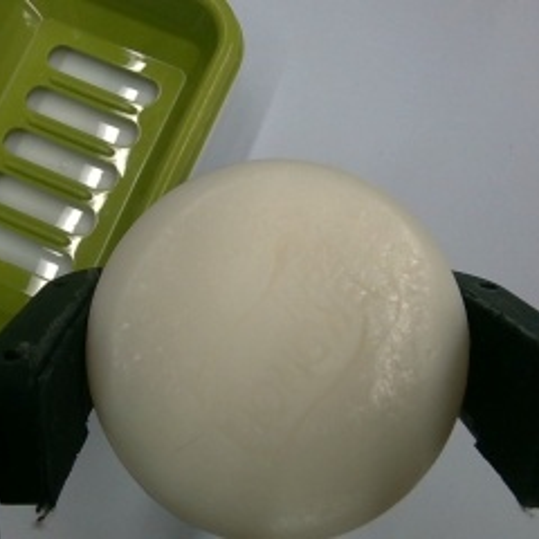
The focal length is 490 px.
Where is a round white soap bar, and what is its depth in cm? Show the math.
Location: (279, 344)
Endpoints: (88, 349), (466, 349)
Span in pixels = 466 − 88 = 378 px
True span ≈ 6.0 cm
Distance from the camera = focal length × true span / span in pixels = 490 × 6.0 / 378 = 7.8 cm
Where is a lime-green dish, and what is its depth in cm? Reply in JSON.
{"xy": [37, 126], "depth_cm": 17.6}
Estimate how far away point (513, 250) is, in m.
0.182
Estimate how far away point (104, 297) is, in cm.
7.9
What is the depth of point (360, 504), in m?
0.072
